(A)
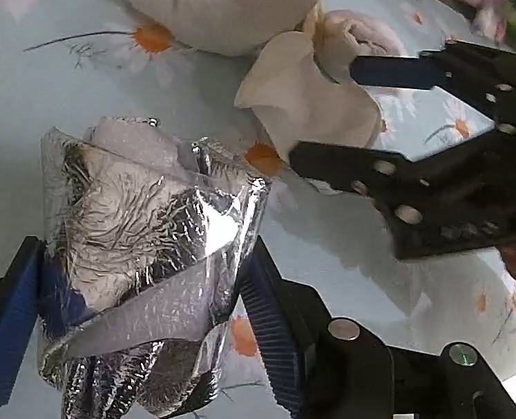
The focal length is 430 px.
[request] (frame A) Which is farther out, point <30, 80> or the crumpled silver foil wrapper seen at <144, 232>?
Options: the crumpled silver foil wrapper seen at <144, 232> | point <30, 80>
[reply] point <30, 80>
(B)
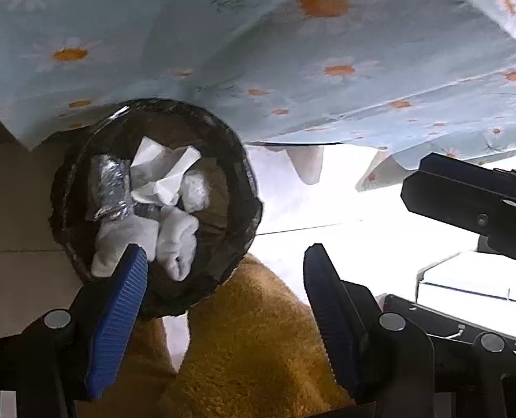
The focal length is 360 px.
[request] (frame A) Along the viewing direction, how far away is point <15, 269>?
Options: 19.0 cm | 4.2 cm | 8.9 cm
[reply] 8.9 cm
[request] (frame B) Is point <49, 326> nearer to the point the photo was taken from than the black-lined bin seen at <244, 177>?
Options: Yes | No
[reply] Yes
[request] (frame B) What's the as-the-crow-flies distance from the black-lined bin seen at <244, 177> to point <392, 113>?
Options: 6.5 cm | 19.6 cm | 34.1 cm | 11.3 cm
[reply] 19.6 cm
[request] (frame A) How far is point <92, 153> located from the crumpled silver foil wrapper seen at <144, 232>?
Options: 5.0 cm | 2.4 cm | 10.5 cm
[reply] 2.4 cm
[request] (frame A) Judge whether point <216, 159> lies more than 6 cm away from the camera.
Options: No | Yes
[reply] Yes
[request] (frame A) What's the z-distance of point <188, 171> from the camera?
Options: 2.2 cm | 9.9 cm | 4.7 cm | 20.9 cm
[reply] 9.9 cm
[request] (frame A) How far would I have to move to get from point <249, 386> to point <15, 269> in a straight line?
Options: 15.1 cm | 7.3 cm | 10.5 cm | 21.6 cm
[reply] 15.1 cm
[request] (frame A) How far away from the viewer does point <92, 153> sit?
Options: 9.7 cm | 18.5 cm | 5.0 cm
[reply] 9.7 cm
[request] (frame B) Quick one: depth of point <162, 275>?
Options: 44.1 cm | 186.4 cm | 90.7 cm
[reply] 44.1 cm
